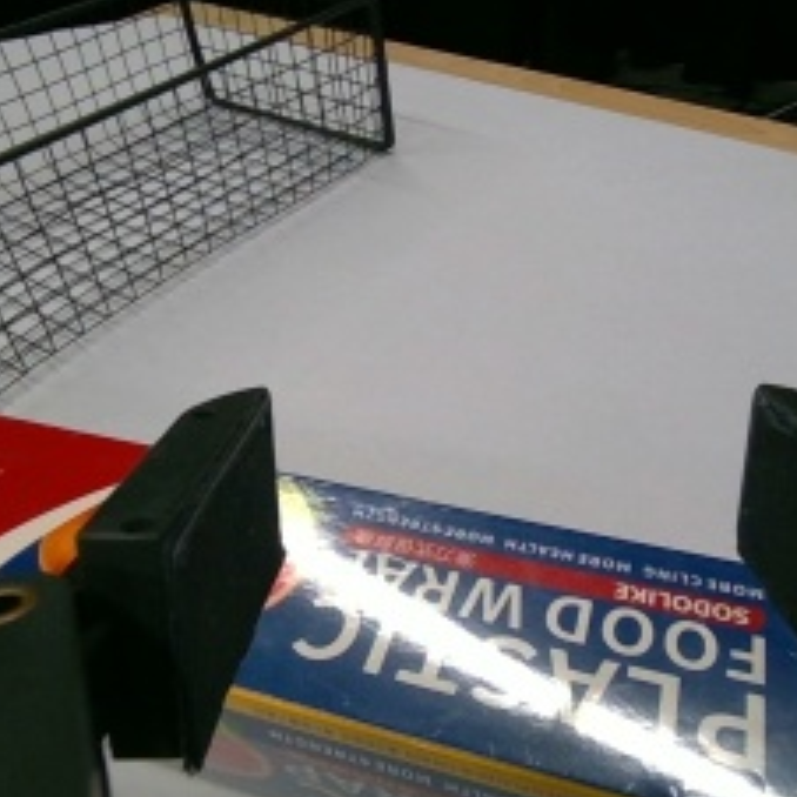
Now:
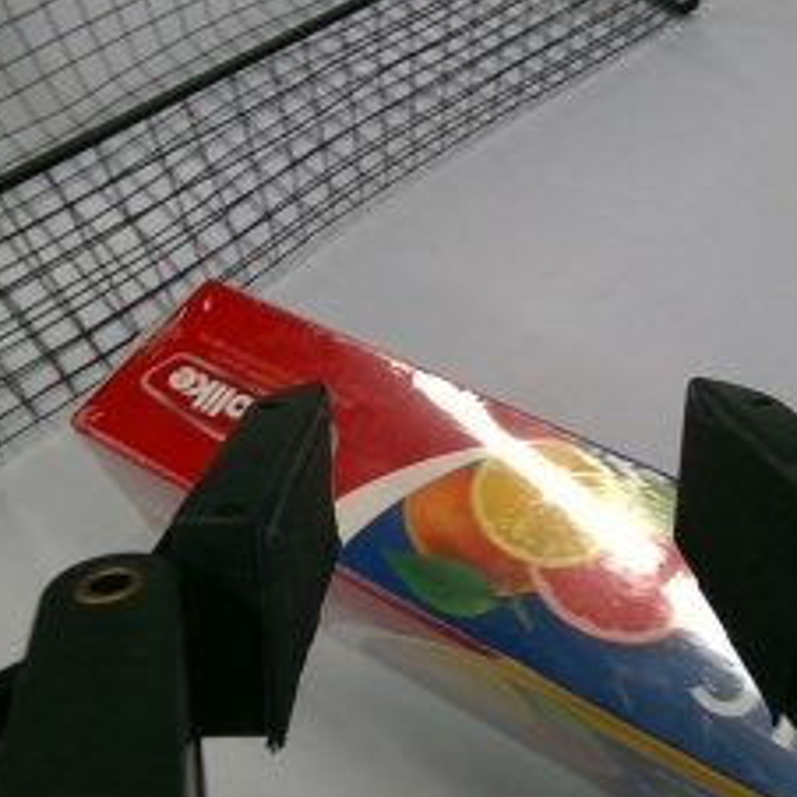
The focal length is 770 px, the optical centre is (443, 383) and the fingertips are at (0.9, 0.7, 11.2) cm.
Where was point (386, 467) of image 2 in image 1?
[26, 516]
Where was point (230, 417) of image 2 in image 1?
out of view
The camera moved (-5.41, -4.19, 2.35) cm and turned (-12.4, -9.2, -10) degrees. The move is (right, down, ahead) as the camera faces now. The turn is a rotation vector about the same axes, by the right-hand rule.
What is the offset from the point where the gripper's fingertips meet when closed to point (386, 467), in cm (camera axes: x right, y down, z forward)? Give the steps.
In image 1: (26, 516)
Lens distortion: small
With the camera's turn undone = (26, 516) rotated by (12.4, 9.2, 10) degrees = (174, 287)
Disparity in x = 174 - 386 = -212 px
Pixels from centre = 174 - 443 = -269 px
Depth = (focal length · move right - pixels from centre · move ahead) / disparity = (770 · (-5.41) - (-269) · 2.35) / (-212) = (-4165.7 - (-632.15)) / (-212) = -3533.55 / (-212) = 16.7 cm
Right of the camera = (x - centre x) · depth / focal length = (386 - 443) · 16.7 / 770 = -1.2 cm
Down from the camera = (y - centre y) · depth / focal length = (467 - 383) · 16.7 / 770 = 1.8 cm
Offset = (right, down, depth) - fingertips = (-1.2, 1.8, 16.7) - (0.9, 0.7, 11.2) = (-2.1, 1.1, 5.5) cm
Between the fingers? no
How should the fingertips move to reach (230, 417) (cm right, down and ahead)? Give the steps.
In image 1: out of view, so can't triangulate
Estimated depth ≈ 17.6 cm
Right of the camera = (x - centre x) · depth / focal length = (230 - 443) · 17.6 / 770 = -4.9 cm
Down from the camera = (y - centre y) · depth / focal length = (417 - 383) · 17.6 / 770 = 0.8 cm
Offset = (right, down, depth) - fingertips = (-4.9, 0.8, 17.6) - (0.9, 0.7, 11.2) = (-5.8, 0.1, 6.4) cm
Between the fingers? no
